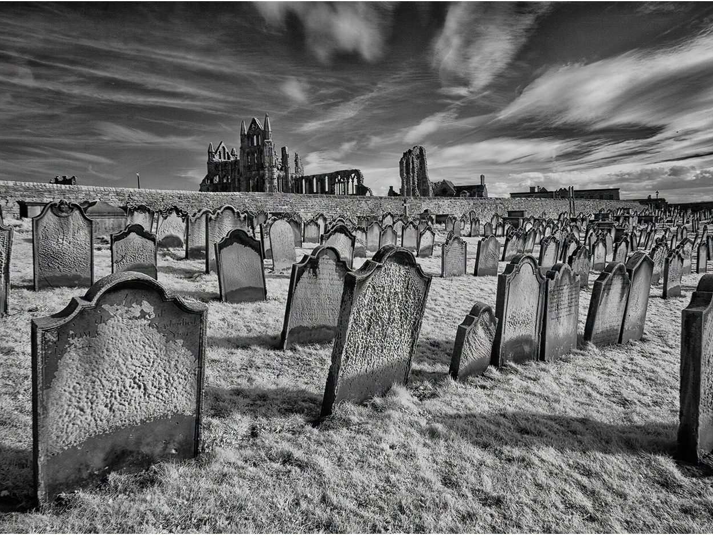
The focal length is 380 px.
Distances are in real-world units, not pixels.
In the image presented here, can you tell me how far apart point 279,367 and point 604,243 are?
11721mm

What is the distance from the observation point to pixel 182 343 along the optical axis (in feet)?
8.71

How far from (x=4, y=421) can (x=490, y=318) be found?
434 centimetres

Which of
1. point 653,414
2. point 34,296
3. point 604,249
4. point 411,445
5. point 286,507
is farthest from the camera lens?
point 604,249

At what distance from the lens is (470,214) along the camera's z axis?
3364 centimetres

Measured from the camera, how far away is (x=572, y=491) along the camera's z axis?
2379 millimetres

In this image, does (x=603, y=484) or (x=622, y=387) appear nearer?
(x=603, y=484)

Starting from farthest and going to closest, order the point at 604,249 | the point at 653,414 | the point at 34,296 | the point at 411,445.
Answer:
the point at 604,249 → the point at 34,296 → the point at 653,414 → the point at 411,445

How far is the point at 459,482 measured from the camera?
2.46m

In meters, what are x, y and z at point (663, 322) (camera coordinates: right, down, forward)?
(5.31, 0.95, 6.29)

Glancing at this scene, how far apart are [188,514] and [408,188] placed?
42248 millimetres

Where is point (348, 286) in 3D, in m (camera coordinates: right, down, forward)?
(-0.06, 0.17, 3.24)

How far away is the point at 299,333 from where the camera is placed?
4.86m

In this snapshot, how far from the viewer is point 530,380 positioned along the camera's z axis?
4.08 m

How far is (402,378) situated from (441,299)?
3.91 metres

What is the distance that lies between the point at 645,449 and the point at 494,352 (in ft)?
5.62

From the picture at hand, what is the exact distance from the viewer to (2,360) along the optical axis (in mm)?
3877

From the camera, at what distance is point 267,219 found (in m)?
16.2

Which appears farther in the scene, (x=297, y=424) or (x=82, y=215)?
(x=82, y=215)

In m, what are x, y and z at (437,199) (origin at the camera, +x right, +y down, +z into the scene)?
(7.63, -6.38, 35.32)

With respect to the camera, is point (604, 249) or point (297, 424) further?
point (604, 249)

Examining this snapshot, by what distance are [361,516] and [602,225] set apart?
90.0ft

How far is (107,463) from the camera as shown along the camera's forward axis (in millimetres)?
2440
